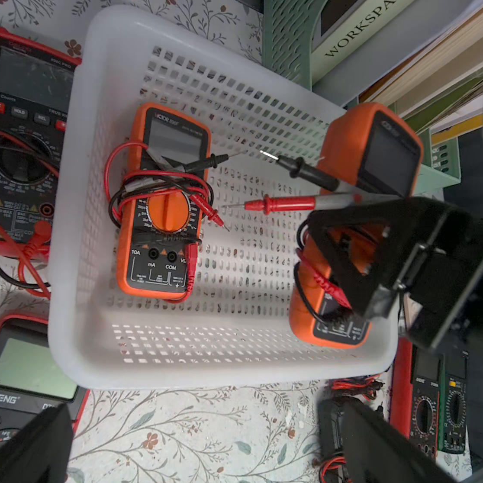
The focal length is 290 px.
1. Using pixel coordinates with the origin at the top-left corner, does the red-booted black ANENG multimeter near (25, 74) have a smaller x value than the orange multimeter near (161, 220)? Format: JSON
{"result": "yes"}
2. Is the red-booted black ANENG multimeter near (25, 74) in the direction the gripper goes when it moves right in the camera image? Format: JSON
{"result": "no"}
